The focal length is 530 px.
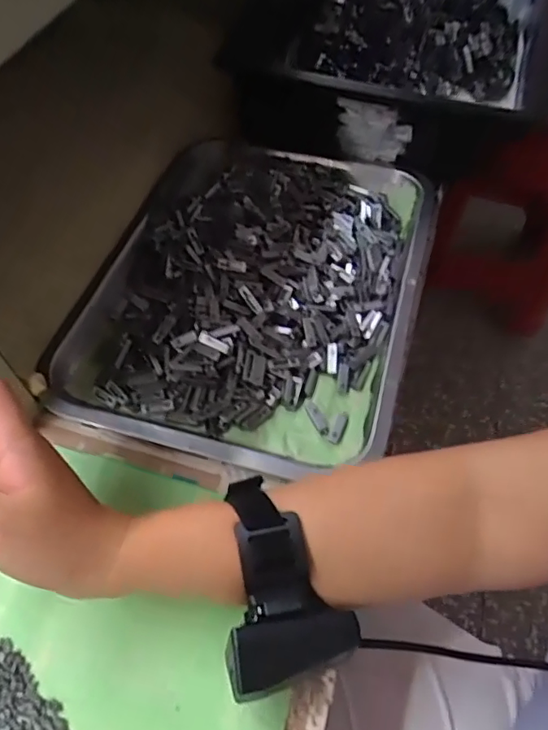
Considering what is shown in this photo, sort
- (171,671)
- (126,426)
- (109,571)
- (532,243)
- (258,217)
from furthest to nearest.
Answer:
(532,243) > (258,217) > (126,426) > (171,671) > (109,571)

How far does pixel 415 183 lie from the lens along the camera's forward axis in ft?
1.733

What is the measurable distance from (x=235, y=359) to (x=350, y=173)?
272 mm

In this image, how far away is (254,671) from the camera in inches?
10.60

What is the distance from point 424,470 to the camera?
0.309 metres

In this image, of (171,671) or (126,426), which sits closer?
(171,671)

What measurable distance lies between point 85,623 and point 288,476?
0.151 metres

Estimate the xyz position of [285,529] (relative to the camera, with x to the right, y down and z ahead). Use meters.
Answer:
(0.006, 0.090, 0.290)

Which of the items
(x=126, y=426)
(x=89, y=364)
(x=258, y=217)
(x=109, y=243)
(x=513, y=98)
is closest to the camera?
(x=126, y=426)

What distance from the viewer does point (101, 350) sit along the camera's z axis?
1.417ft

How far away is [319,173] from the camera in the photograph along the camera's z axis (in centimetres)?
53.7

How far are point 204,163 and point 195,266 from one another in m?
0.180

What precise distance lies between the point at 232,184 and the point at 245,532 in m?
0.350

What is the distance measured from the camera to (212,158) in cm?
57.4

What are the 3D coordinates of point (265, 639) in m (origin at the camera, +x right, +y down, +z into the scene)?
(-0.004, 0.143, 0.277)

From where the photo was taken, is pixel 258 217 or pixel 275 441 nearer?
pixel 275 441

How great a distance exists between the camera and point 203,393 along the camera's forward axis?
403 mm

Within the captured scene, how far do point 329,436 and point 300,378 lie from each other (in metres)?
0.051

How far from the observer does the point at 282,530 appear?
0.289 m

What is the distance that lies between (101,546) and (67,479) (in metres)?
0.039

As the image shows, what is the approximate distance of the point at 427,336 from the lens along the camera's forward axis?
1.271 metres

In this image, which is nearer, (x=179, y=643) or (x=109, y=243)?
(x=179, y=643)

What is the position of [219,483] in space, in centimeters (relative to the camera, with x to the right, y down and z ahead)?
(-3.8, 8.3, 37.5)
